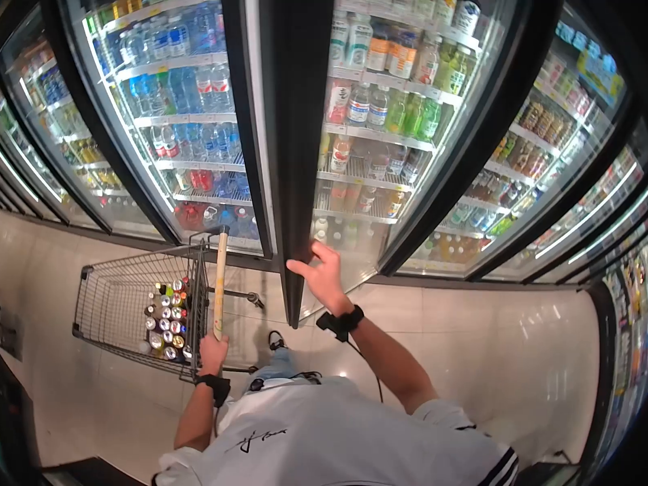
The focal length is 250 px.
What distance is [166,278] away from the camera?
97.3 centimetres

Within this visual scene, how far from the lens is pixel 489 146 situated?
0.557 metres

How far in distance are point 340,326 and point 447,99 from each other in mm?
777

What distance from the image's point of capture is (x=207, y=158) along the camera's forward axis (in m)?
0.988

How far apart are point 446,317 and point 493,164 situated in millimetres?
1157

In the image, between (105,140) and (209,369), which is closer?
(209,369)

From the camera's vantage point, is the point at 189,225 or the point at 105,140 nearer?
the point at 105,140

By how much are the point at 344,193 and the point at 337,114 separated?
1.431 ft

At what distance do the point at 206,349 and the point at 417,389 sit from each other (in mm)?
498

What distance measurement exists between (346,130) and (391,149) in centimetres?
26.2

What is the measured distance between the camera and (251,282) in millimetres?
1589

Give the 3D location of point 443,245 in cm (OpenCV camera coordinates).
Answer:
(73.6, 2.2, 140.0)

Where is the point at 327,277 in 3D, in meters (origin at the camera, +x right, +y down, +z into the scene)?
(0.007, 0.059, 0.418)

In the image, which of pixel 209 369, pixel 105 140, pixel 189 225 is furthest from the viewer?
pixel 189 225

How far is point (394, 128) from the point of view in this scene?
2.613 ft

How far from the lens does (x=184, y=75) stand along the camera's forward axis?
24.15 inches

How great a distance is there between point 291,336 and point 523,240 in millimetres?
1496

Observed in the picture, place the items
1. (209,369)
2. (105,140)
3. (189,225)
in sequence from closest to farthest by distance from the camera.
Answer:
(209,369) < (105,140) < (189,225)

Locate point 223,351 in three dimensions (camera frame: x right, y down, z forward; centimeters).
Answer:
(-25.3, 28.3, 56.2)

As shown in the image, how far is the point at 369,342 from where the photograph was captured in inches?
16.36

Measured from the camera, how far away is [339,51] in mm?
563

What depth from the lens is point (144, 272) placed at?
0.893 metres
